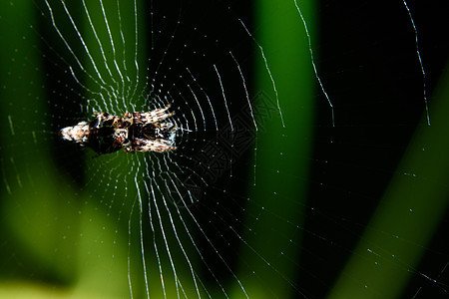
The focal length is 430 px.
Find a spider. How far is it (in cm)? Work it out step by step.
Location: (125, 132)
Edge pixels: (59, 135), (176, 131)
Size in the image = √((176 − 59)² + (135 − 131)²) = 117 px
Real size ≈ 1.5 cm
Distance from the camera = focal length × real size / size in the image = 430 × 1.5 / 117 = 5.5 cm
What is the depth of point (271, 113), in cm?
4.6
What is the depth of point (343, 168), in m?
0.05
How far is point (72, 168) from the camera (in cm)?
5.8
